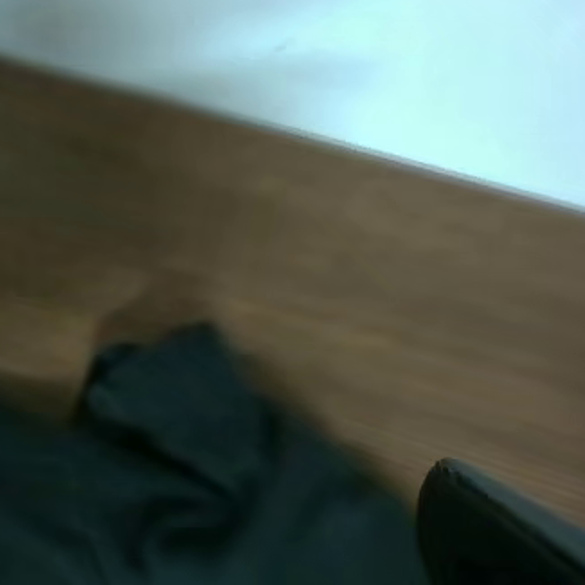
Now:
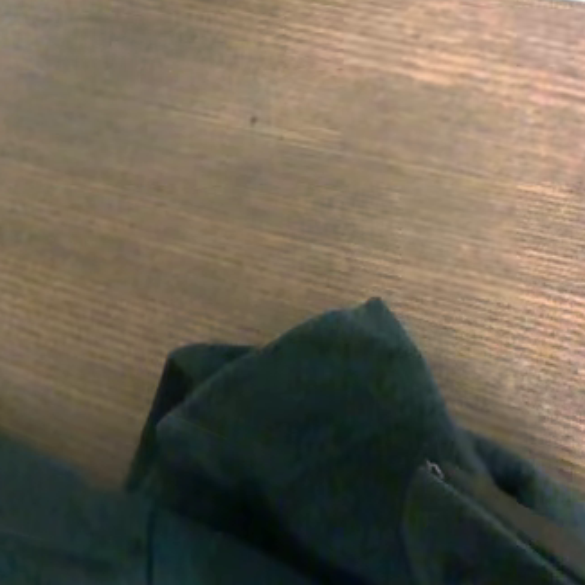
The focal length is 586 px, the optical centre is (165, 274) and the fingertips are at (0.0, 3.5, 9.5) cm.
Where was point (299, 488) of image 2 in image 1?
[169, 426]
